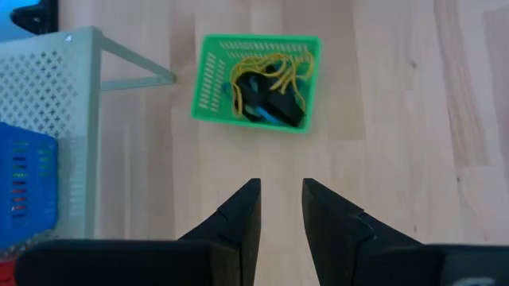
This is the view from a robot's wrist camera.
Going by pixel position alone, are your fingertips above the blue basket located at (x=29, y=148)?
no
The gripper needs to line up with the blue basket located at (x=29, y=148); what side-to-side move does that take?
left 22 centimetres
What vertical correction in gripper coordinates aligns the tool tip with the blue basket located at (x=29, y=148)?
down 3 centimetres
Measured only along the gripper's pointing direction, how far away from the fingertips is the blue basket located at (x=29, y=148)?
12 centimetres
